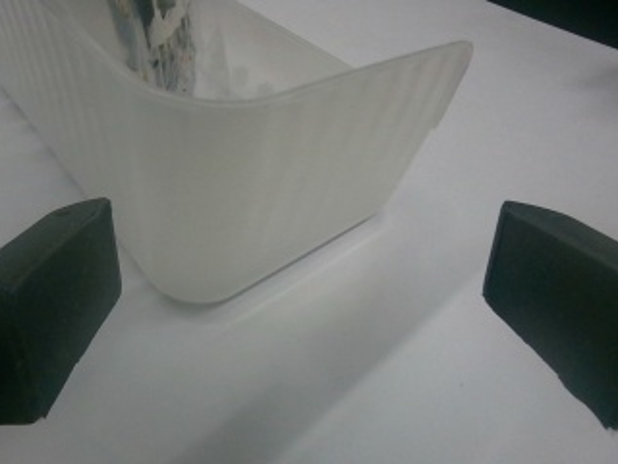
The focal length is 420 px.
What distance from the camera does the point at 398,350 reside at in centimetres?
16.4

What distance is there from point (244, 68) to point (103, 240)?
0.210 meters

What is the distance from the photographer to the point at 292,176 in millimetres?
128

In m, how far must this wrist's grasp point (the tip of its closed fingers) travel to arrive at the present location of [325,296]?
0.065

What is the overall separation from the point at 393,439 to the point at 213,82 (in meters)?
0.244

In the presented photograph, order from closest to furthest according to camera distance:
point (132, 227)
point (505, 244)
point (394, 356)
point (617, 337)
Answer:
point (617, 337), point (505, 244), point (132, 227), point (394, 356)

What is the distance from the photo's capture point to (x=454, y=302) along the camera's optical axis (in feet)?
0.621

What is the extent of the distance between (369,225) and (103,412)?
143mm

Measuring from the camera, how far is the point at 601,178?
30.5 cm

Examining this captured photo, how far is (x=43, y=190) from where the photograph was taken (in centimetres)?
18.3

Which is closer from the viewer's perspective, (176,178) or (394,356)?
(176,178)

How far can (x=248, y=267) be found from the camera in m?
0.152

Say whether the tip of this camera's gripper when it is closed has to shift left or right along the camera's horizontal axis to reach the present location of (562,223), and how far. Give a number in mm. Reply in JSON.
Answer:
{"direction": "right", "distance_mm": 48}

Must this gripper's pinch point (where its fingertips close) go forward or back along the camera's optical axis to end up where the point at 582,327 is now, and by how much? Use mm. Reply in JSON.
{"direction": "back", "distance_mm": 37}

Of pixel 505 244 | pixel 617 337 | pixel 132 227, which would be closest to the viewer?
pixel 617 337

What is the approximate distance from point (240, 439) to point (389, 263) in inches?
4.08

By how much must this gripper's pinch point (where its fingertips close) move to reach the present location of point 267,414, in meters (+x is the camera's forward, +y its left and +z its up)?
(0.021, 0.014, -0.052)

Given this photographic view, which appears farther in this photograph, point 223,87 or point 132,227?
point 223,87

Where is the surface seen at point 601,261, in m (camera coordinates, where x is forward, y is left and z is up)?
(0.072, -0.047, -0.005)

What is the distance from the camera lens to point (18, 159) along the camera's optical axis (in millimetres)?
193

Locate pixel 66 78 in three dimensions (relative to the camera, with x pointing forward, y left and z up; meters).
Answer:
(0.127, 0.078, 0.049)

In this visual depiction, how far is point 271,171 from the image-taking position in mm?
117

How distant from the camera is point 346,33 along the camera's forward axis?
1.352 ft

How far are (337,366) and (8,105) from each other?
0.228m

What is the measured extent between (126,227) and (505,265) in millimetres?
120

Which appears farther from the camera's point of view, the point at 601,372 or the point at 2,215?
the point at 2,215

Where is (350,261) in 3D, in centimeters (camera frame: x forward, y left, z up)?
(19.3, -1.8, -1.4)
